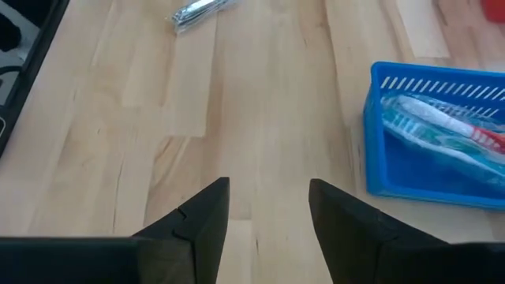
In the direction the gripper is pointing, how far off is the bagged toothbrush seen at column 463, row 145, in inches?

3 inches

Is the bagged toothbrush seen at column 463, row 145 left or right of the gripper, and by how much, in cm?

15 centimeters right

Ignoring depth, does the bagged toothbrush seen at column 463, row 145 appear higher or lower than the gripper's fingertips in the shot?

Higher

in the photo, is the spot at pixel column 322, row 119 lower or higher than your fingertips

Higher

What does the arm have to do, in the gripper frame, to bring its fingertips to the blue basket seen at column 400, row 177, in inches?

5 inches right, 2 inches down and 4 inches forward

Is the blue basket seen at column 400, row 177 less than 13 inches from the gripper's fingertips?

Yes

